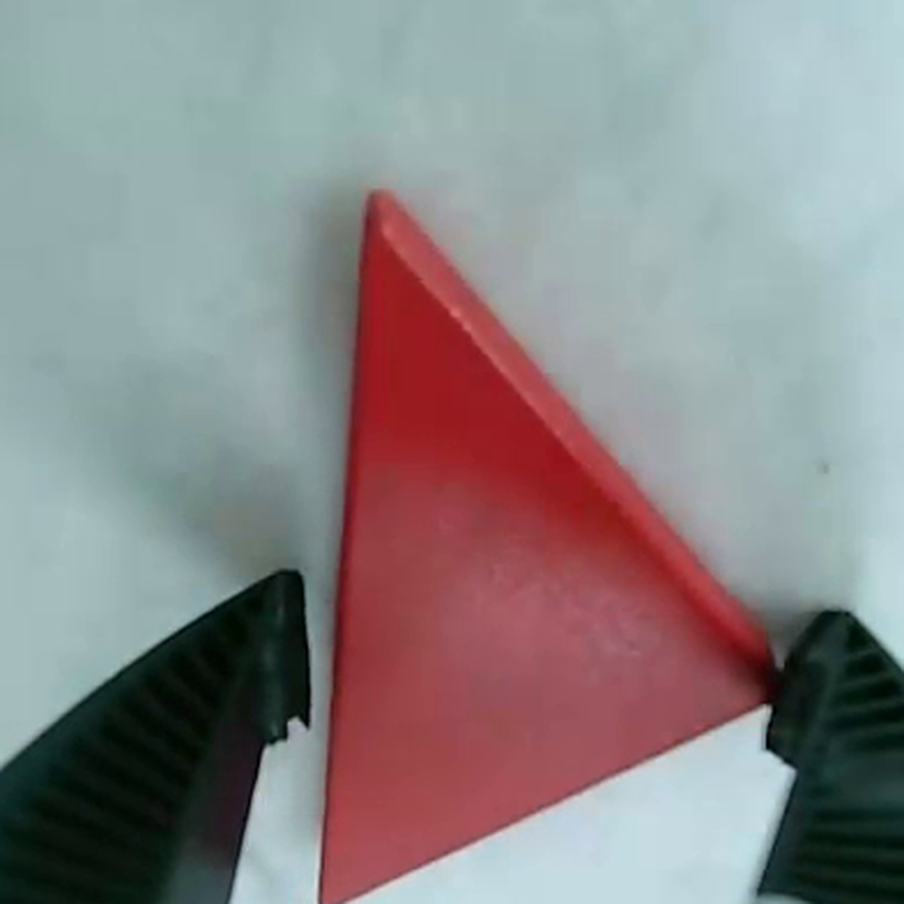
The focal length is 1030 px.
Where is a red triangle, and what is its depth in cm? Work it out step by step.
Position in the image: (537, 640)
Edges: (344, 549), (704, 571)
Size in pixels = sqrt((704 - 344)^2 + (571 - 549)^2) = 361 px
Actual size: about 4.2 cm
Depth = focal length * actual size / size in pixels = 1030 * 4.2 / 361 = 12.0 cm
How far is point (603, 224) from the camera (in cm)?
10.1
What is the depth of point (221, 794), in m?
0.103
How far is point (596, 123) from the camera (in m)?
0.097
